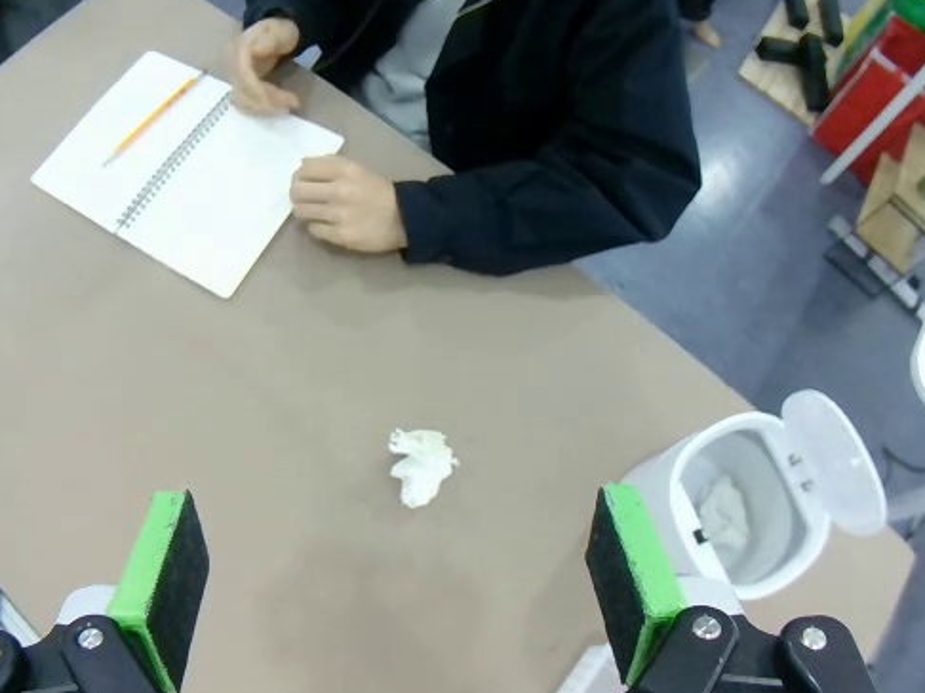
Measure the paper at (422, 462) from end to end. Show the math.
True size ≈ 6.0 cm
Opposite edges: (410, 430), (435, 496)
Size in pixels = √((435 - 410)² + (496 - 430)²) = 71 px
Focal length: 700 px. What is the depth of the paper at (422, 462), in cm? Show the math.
Distance from the camera = focal length · true size / size in pixels = 700 · 6.0 / 71 = 59.2 cm
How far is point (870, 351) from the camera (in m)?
1.733
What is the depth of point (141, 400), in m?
0.578
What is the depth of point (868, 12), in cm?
209.9
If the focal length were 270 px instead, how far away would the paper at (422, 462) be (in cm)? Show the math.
Distance from the camera = focal length · true size / size in pixels = 270 · 6.0 / 71 = 22.8 cm
